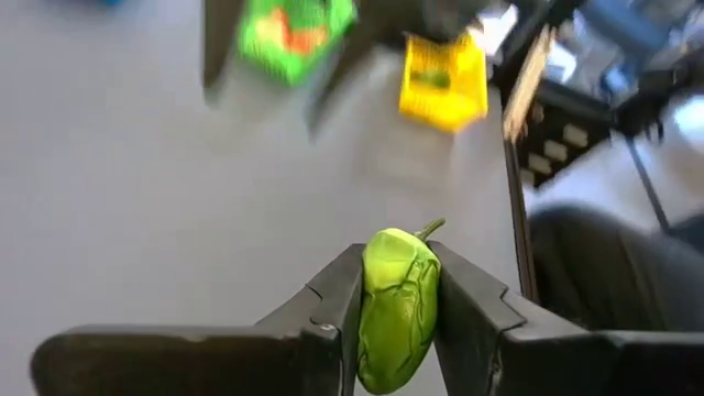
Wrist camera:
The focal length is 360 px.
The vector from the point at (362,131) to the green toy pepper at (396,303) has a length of 374 millimeters.
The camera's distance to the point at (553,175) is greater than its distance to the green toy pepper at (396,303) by 614 millimeters.
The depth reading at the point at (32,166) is 296 millimeters.
